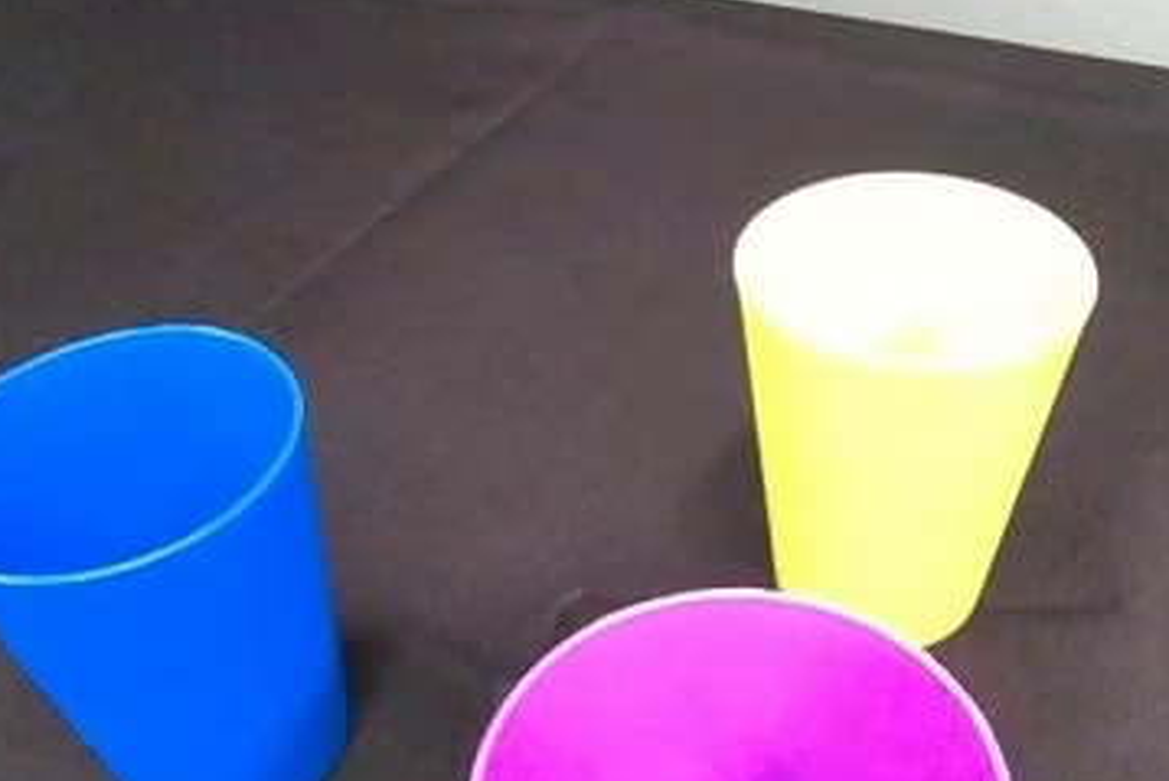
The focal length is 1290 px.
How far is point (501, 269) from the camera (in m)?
0.39
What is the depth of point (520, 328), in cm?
36.7
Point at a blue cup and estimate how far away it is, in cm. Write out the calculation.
Pixel: (109, 498)
Opposite edges: (23, 363), (344, 738)
Size in the image = √((344 - 23)² + (738 - 363)²) = 494 px
Real size ≈ 9.1 cm
Depth = focal length · real size / size in the image = 1290 · 9.1 / 494 = 23.8 cm
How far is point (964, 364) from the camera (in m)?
0.21
